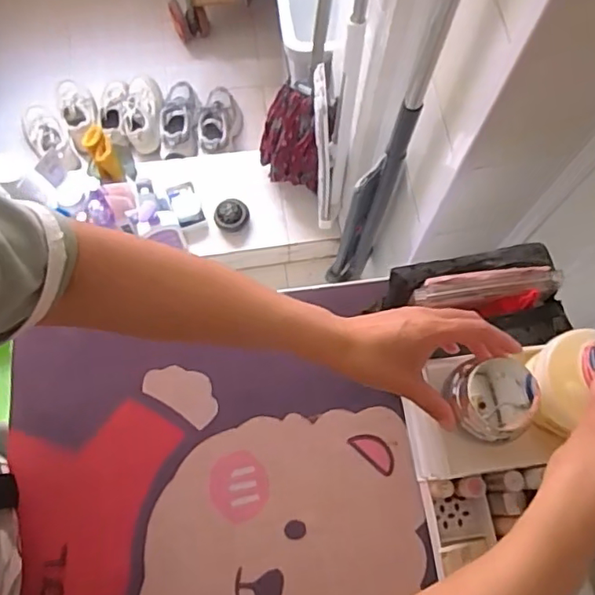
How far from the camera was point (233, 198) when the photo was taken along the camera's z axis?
133.9 cm

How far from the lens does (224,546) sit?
515mm

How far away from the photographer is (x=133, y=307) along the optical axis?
14.95 inches

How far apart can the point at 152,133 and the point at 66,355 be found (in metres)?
1.02

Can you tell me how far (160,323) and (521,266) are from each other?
0.33 metres

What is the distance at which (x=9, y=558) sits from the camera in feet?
1.53

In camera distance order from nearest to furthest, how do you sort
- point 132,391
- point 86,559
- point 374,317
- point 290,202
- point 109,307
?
point 109,307, point 374,317, point 86,559, point 132,391, point 290,202

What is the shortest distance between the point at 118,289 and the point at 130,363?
0.697ft

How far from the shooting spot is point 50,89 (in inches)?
58.00

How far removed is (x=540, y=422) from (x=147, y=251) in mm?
339

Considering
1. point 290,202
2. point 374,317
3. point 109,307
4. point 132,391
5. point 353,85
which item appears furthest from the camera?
point 290,202

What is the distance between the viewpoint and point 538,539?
0.968 feet

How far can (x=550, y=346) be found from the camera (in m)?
0.44

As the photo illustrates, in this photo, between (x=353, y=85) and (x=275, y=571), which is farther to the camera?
(x=353, y=85)

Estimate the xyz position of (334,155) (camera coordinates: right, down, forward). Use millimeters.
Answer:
(74, -290, 1118)

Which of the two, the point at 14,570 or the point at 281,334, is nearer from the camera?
the point at 281,334

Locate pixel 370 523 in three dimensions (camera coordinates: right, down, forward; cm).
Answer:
(6.9, 21.6, 52.4)

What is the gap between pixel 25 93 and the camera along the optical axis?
1.50 metres

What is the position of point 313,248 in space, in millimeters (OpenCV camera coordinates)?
(39, -119, 1332)

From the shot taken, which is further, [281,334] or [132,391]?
[132,391]

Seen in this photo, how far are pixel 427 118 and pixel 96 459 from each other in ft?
2.19

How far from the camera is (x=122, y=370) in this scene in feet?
1.84

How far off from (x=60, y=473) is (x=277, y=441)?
209 mm
